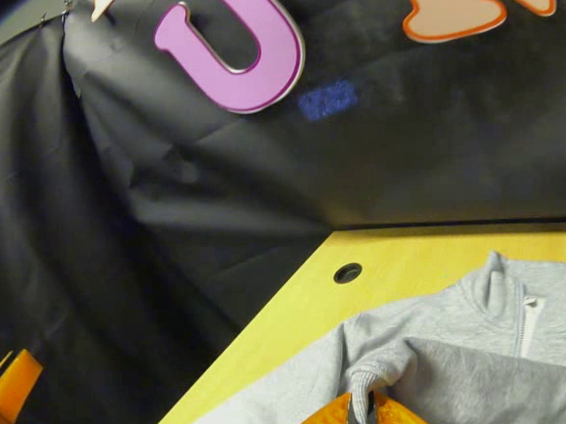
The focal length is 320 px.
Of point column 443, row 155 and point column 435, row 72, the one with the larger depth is point column 443, row 155.
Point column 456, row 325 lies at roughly 0.281 m from the camera.
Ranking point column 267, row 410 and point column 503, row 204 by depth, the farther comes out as point column 503, row 204.
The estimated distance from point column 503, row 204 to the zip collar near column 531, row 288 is 0.152 m.
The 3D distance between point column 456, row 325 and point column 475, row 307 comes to 0.032 m.
